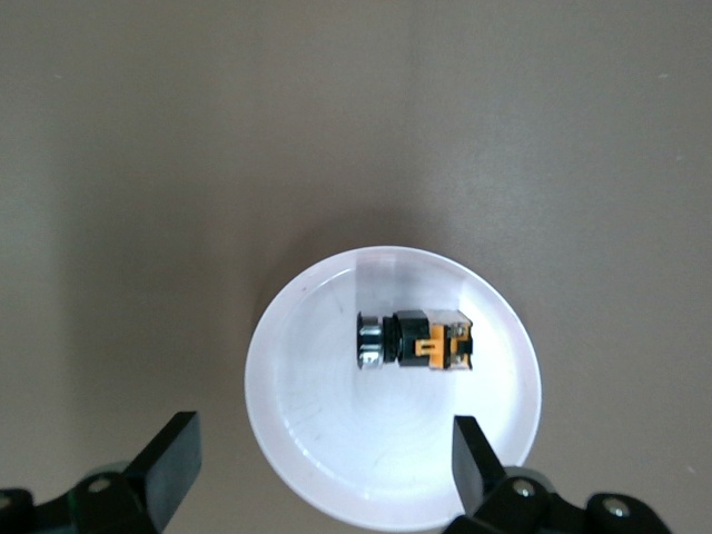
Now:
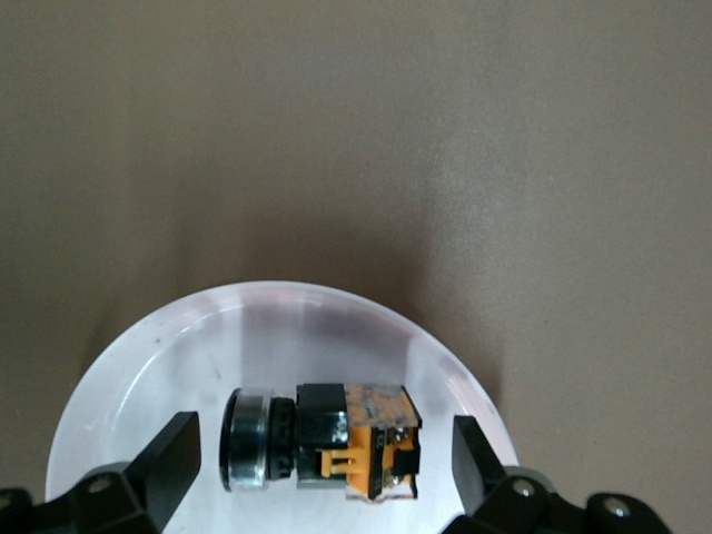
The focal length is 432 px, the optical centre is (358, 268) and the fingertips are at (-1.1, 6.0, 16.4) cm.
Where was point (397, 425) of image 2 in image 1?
[458, 326]
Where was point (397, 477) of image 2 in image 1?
[460, 357]
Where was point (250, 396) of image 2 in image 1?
[368, 316]
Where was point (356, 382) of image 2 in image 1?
[430, 308]
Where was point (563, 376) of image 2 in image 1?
[564, 301]
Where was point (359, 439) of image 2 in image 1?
[437, 334]
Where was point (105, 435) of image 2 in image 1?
[275, 350]
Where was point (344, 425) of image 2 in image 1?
[428, 327]
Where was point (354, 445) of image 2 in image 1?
[434, 337]
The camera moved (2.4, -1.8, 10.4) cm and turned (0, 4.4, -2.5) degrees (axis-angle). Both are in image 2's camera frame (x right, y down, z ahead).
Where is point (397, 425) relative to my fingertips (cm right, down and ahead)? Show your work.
In image 1: (458, 326)
Lens distortion: small
With the camera's turn undone = (458, 326) rotated by (0, -4.4, 2.5) degrees = (421, 329)
Disparity in y = 329 - 425 = -96 px
Pixels from centre = 329 - 268 = 61 px
Depth = (focal length × move down - pixels from centre × move ahead) / disparity = (432 × (-1.8) - 61 × 10.4) / (-96) = (-777.6 - 634.4) / (-96) = -1412 / (-96) = 14.7 cm
Right of the camera = (x - centre x) × depth / focal length = (397 - 358) × 14.7 / 432 = 1.3 cm
Down from the camera = (y - centre y) × depth / focal length = (425 - 268) × 14.7 / 432 = 5.3 cm
From the fingertips = (right, down, depth) - fingertips = (1.3, 5.3, 14.7) - (-1.1, 6.0, 16.4) = (2.4, -0.7, -1.7) cm
Would closing now pinch that exact spot? maybe
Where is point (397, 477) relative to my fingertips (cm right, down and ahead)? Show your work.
In image 1: (460, 357)
Lens distortion: small
With the camera's turn undone = (460, 357) rotated by (0, -4.4, 2.5) degrees = (422, 359)
Disparity in y = 359 - 477 = -118 px
Pixels from centre = 359 - 268 = 91 px
Depth = (focal length × move down - pixels from centre × move ahead) / disparity = (432 × (-1.8) - 91 × 10.4) / (-118) = (-777.6 - 946.4) / (-118) = -1724 / (-118) = 14.6 cm
Right of the camera = (x - centre x) × depth / focal length = (397 - 358) × 14.6 / 432 = 1.3 cm
Down from the camera = (y - centre y) × depth / focal length = (477 - 268) × 14.6 / 432 = 7.1 cm
From the fingertips = (right, down, depth) - fingertips = (1.3, 7.1, 14.6) - (-1.1, 6.0, 16.4) = (2.4, 1.1, -1.8) cm
Would closing now pinch that exact spot? maybe
